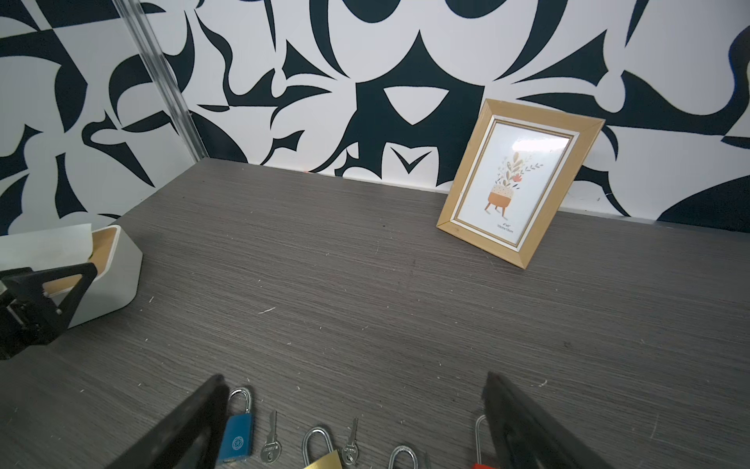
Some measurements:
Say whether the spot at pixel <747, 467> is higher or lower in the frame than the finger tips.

Lower

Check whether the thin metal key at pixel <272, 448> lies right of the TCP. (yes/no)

No

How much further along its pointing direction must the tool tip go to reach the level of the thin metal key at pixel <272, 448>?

Around 8.4 centimeters

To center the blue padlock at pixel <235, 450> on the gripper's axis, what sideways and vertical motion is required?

Left by 11.4 centimeters, then down by 19.5 centimeters

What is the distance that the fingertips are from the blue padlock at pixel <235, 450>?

Around 23.9 centimeters

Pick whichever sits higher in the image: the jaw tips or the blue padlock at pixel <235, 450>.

The jaw tips

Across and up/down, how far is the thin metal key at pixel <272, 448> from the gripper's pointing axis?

Left by 8.3 centimeters, then down by 20.5 centimeters

